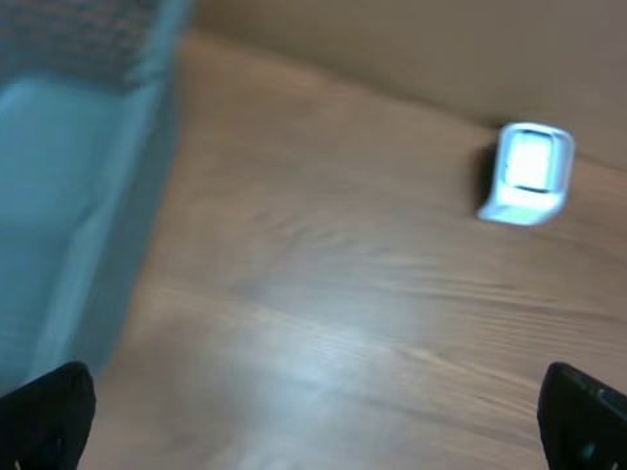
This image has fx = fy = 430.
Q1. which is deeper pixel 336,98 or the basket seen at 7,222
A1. It would be pixel 336,98.

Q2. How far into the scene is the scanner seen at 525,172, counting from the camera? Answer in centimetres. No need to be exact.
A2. 58 centimetres, roughly.

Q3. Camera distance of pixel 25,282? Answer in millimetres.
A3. Roughly 484 millimetres.

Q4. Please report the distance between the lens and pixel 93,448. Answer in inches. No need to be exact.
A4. I'd say 18 inches.

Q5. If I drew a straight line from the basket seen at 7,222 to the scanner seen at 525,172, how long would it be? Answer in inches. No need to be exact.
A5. Close to 26 inches.

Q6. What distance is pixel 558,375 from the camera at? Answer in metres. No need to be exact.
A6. It's roughly 0.08 metres from the lens.

